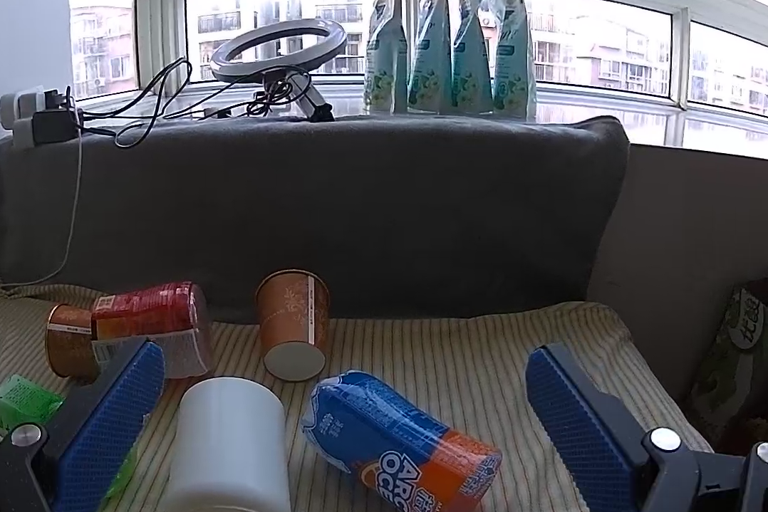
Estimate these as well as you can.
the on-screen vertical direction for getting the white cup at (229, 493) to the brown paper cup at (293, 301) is up
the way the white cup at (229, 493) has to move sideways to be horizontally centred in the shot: right.
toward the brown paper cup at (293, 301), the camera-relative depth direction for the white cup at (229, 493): farther
